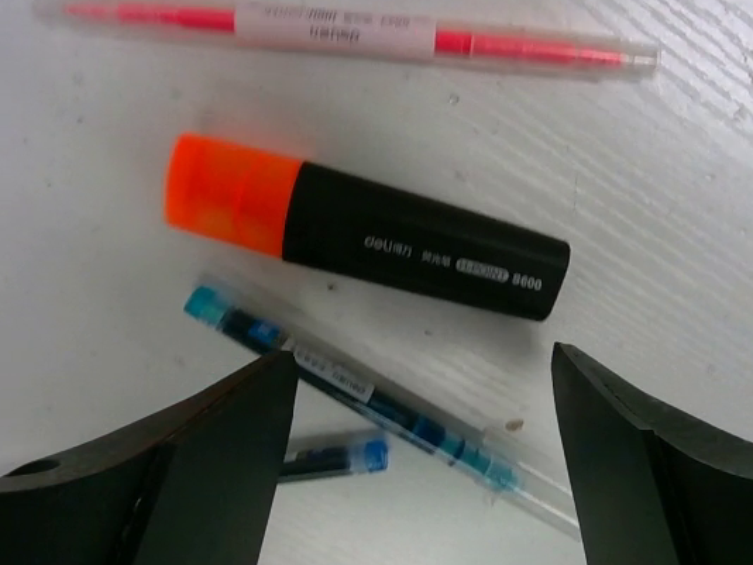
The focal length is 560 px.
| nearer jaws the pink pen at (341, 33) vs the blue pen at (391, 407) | The blue pen |
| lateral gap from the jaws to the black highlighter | Left by 0.5 inches |
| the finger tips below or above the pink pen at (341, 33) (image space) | Below |
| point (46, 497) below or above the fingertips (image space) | Below |
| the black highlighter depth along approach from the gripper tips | 0.8 inches |
